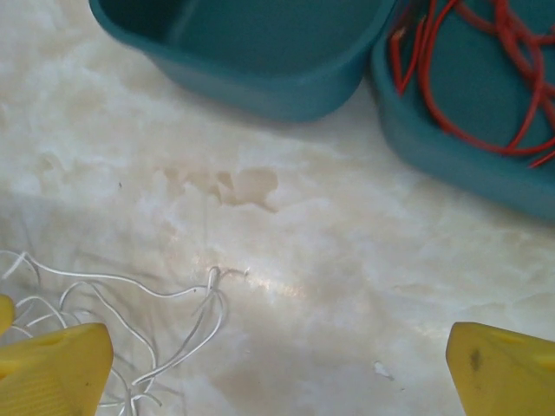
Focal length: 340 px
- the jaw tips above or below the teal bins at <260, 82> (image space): below
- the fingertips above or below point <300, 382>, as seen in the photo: above
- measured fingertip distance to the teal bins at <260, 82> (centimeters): 10.9
